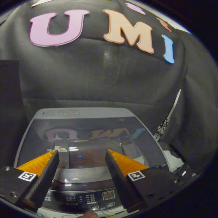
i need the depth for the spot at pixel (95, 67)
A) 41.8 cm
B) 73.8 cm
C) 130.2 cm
A
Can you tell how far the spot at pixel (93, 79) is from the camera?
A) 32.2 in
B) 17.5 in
B
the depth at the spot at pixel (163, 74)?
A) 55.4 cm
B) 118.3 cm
A
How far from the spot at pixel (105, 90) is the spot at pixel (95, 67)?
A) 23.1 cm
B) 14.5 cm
B
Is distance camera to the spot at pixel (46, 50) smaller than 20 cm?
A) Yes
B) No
B
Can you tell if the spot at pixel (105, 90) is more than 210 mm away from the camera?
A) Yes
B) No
A
